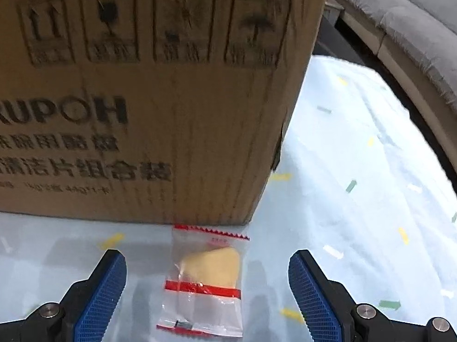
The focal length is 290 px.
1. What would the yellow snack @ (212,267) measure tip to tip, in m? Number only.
0.031
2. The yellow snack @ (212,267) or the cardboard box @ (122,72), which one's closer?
cardboard box
